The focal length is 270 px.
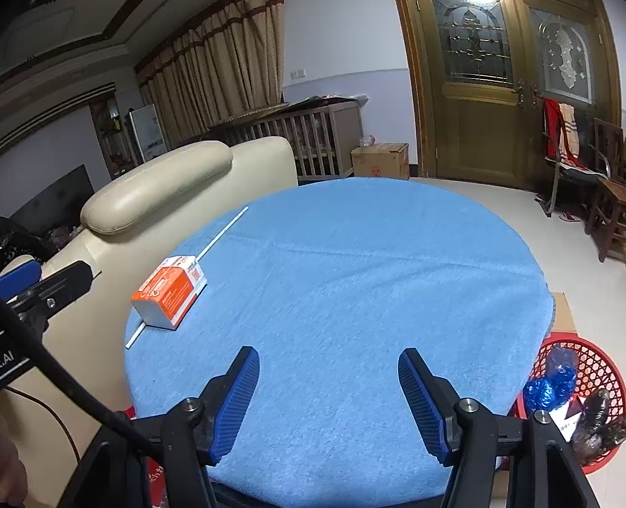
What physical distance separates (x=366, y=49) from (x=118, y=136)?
143.40 inches

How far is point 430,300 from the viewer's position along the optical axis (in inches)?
15.80

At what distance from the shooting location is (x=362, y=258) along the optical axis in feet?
1.750

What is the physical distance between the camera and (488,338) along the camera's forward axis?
31.4 cm

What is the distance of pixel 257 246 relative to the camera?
0.658m

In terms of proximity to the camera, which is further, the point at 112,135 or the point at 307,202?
the point at 112,135

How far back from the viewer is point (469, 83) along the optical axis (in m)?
1.830

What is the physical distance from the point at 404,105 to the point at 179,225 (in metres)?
2.408

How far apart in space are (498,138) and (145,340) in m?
2.904

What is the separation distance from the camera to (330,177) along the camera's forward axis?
2.302m

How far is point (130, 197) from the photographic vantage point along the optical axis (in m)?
0.524

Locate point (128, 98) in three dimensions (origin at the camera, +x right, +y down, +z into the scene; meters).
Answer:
(-2.971, -2.573, 3.067)

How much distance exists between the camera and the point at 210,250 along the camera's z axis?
27.40 inches

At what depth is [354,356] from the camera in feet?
1.142

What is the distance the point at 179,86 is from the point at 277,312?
3929 millimetres

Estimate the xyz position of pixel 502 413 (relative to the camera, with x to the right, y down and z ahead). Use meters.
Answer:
(0.224, 0.184, 0.220)

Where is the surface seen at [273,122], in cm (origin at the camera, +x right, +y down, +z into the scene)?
(-35.0, -116.4, 217.4)

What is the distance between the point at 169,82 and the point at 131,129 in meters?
0.930

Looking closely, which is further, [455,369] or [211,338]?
[211,338]

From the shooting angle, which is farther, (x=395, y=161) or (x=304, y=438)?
(x=395, y=161)

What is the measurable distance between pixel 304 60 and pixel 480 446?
3.103 m

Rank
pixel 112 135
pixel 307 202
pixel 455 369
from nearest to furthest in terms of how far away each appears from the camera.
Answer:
pixel 455 369 < pixel 307 202 < pixel 112 135

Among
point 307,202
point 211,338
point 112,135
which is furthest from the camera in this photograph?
point 112,135
